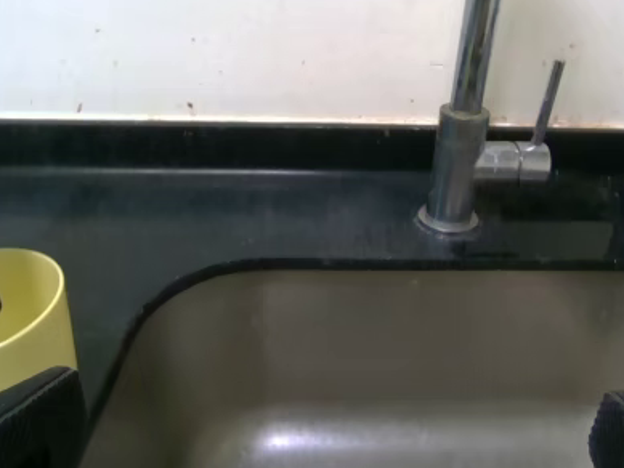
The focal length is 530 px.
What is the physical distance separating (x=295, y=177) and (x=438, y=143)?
0.508 ft

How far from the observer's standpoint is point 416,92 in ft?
1.59

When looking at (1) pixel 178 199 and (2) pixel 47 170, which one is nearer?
(1) pixel 178 199

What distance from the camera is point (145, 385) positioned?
0.35 meters

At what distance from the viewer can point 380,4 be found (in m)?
0.44

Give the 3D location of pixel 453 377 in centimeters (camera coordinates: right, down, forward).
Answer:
(12.1, 12.3, 44.6)

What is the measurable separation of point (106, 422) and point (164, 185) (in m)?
0.25

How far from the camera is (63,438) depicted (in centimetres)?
9.2

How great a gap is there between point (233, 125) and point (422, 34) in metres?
0.19

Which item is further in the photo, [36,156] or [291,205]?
[36,156]

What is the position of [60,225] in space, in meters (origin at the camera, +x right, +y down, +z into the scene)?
(-0.203, -0.007, 0.433)

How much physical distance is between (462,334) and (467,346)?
1.5 centimetres

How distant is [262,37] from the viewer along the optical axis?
0.46m

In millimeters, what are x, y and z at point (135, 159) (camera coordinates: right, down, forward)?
(-166, -71, 505)

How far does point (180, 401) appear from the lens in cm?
39.9

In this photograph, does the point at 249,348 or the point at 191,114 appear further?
the point at 191,114

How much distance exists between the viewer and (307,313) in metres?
0.41

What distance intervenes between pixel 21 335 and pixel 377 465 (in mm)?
325

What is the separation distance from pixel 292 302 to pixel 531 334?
0.648 ft

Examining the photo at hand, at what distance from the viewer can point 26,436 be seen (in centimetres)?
8.2

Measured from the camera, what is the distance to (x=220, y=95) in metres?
0.49

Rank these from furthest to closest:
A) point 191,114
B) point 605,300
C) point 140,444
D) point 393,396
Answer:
point 191,114
point 393,396
point 605,300
point 140,444

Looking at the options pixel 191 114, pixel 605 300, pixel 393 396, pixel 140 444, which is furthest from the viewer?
pixel 191 114
